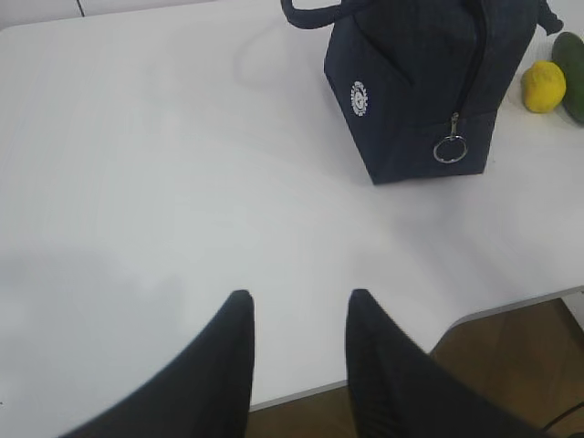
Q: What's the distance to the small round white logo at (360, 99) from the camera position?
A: 41 cm
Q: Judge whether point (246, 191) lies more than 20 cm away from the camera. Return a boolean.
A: true
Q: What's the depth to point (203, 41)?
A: 55 cm
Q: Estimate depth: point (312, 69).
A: 52 cm
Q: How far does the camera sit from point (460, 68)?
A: 33 cm
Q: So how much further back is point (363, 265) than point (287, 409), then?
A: 5 cm
